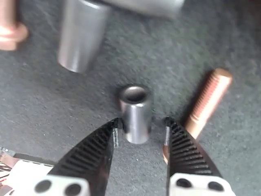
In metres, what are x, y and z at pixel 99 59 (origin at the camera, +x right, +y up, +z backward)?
(-0.018, 0.021, -0.110)

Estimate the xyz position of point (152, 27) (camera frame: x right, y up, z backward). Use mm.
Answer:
(12, 34, -92)

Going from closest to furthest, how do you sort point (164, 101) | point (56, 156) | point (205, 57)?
point (205, 57)
point (164, 101)
point (56, 156)

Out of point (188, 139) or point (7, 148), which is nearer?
point (188, 139)

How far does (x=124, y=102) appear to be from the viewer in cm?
11.2

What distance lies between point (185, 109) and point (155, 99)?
2.0 cm

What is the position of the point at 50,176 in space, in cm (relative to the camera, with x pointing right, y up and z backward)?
(-3.4, -3.5, -8.0)

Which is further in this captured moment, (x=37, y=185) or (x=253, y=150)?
(x=253, y=150)

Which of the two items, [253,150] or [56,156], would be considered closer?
[253,150]

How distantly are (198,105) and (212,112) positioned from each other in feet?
0.040

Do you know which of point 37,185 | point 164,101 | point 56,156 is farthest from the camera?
point 56,156

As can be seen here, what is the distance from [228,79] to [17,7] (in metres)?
0.118

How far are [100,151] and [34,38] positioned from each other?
0.250 ft

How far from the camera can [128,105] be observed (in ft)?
0.368

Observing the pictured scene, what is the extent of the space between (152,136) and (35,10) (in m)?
0.114

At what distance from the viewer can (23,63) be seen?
0.124 metres

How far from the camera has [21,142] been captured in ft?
0.621

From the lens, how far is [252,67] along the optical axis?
3.75 inches

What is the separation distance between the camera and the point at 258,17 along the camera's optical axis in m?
0.081

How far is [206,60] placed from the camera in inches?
3.83

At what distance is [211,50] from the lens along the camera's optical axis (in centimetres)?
9.4

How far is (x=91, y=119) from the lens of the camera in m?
0.145

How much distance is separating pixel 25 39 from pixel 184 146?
112mm
